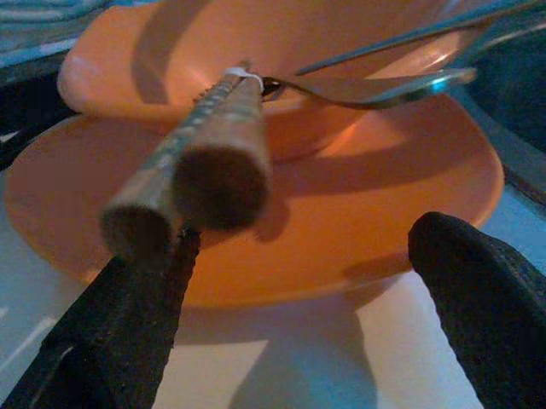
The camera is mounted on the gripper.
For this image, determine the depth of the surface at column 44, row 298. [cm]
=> The camera is 13.8 cm from the surface at column 44, row 298.
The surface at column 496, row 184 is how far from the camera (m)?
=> Its depth is about 0.119 m.
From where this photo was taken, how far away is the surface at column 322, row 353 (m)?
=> I'd say 0.112 m.
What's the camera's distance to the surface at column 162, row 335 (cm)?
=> I'd say 7.4 cm.
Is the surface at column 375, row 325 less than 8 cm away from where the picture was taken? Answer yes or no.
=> no
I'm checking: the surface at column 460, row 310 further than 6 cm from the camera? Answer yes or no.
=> yes
